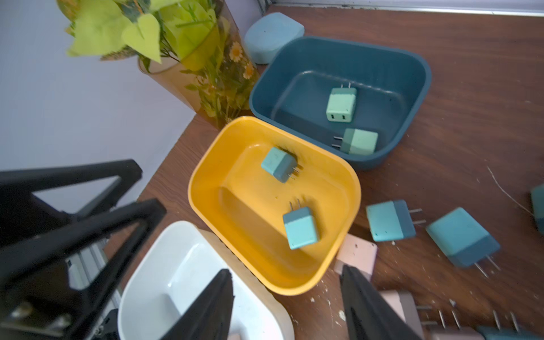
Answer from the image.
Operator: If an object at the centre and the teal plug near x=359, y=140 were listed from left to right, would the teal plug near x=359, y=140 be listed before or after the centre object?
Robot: after
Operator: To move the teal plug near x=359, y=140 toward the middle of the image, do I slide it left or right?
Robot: left
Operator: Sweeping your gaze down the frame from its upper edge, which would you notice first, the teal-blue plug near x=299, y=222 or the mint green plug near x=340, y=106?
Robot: the mint green plug
